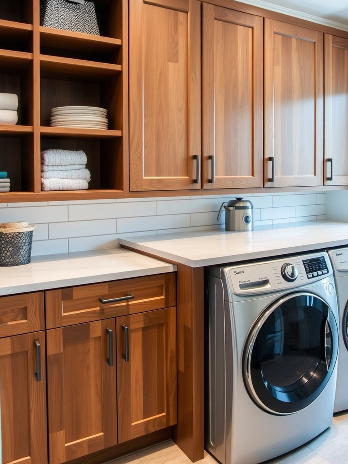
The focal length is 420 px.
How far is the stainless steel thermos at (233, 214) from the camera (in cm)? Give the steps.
Opposite edges: (217, 214), (253, 214)
True size parallel to the image plane ~ 22.9 cm
Size in the image = 253 - 217 = 36 px
Depth = focal length * true size / size in the image = 420 * 22.9 / 36 = 267.2 cm
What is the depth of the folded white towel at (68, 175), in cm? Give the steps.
Opposite edges: (41, 172), (90, 175)
True size parallel to the image plane ~ 24.1 cm
Size in the image = sqrt((90 - 41)**2 + (175 - 172)**2) = 49 px
Depth = focal length * true size / size in the image = 420 * 24.1 / 49 = 206.6 cm
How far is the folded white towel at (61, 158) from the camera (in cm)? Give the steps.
Opposite edges: (41, 157), (87, 157)
True size parallel to the image plane ~ 22.4 cm
Size in the image = 87 - 41 = 46 px
Depth = focal length * true size / size in the image = 420 * 22.4 / 46 = 204.5 cm
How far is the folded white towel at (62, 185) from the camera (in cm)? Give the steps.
Opposite edges: (41, 184), (88, 184)
True size parallel to the image plane ~ 22.7 cm
Size in the image = 88 - 41 = 47 px
Depth = focal length * true size / size in the image = 420 * 22.7 / 47 = 202.9 cm
